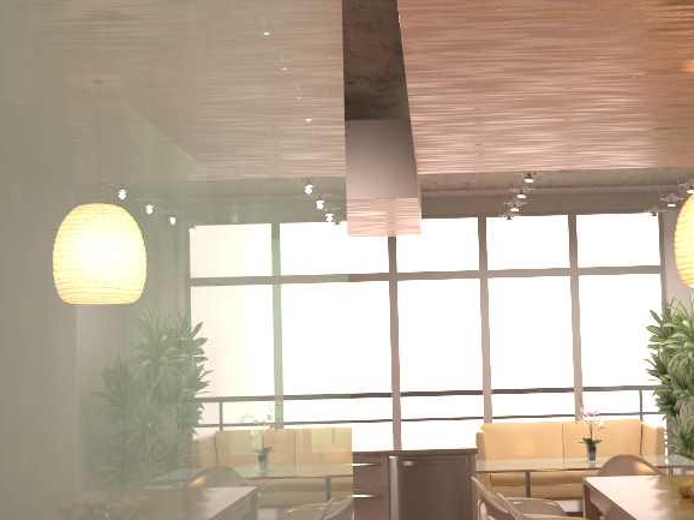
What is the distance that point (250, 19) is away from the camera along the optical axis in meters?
0.69

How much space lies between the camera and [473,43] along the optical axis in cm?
454

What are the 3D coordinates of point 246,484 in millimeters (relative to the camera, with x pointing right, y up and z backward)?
(-58, -131, -621)

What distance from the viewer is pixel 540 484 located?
384 inches

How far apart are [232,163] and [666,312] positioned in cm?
1107

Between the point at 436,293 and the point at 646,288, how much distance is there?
236cm

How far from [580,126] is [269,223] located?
18.4 ft

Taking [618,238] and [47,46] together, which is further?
[618,238]

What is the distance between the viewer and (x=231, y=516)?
0.57 m

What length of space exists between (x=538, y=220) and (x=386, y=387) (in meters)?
2.55

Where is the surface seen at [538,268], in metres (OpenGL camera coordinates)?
(2.15, -0.09, -11.79)

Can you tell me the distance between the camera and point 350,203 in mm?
7743

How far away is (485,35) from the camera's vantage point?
14.5ft

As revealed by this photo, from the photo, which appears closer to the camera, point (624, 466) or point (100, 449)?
point (100, 449)

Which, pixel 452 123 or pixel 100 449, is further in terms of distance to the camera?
pixel 452 123

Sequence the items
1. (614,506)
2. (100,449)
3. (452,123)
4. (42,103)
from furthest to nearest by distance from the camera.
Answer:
1. (452,123)
2. (614,506)
3. (100,449)
4. (42,103)

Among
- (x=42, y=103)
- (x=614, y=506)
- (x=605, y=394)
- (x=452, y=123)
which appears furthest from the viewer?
(x=605, y=394)

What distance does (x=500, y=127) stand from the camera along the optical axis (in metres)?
6.13

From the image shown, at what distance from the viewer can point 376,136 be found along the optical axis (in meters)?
7.62

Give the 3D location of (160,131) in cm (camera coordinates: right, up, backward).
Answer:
(-8, 5, -46)

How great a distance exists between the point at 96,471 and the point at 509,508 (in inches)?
167

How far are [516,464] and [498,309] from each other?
3.08 metres

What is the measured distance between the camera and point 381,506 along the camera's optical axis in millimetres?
6653
